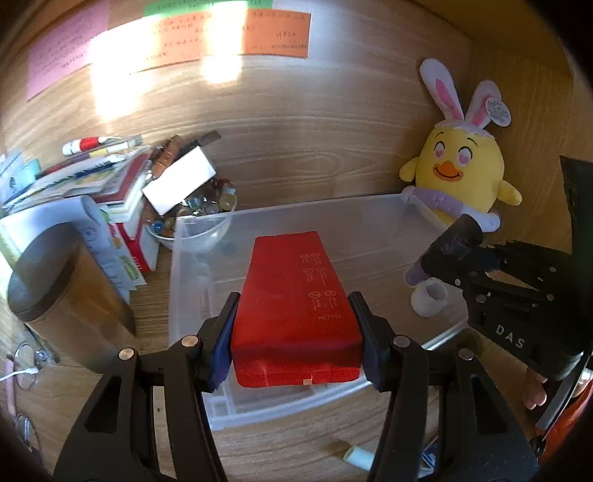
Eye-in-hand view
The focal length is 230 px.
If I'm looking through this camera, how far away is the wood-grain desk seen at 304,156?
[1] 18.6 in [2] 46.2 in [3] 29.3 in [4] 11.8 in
4
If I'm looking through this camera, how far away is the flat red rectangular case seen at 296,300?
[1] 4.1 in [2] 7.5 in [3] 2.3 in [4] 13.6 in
1
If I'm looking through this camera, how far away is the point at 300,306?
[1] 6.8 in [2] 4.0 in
2
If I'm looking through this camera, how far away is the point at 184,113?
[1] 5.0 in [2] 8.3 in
2
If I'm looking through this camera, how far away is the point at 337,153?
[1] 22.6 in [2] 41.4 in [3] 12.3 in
3
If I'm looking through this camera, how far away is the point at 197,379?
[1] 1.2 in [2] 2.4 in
2
